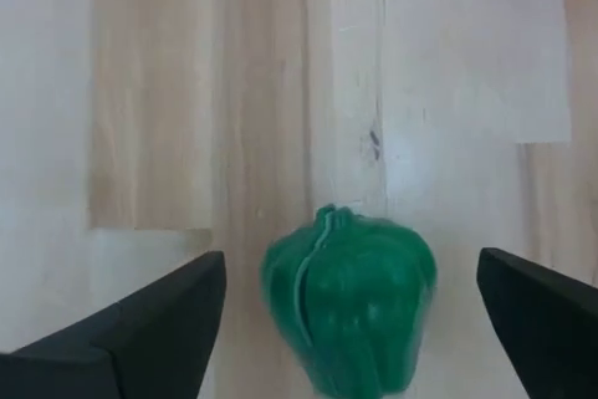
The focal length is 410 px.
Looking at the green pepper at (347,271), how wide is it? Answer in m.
0.046 meters
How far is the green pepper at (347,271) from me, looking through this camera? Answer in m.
0.105 meters
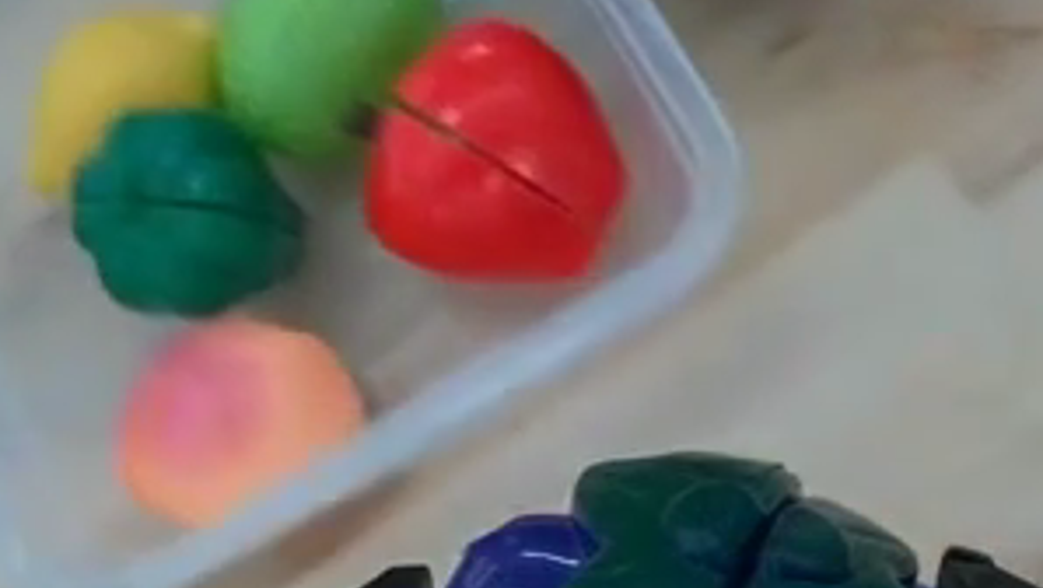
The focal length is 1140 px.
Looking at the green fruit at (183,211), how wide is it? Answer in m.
0.044 meters
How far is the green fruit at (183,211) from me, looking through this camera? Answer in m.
0.250 meters
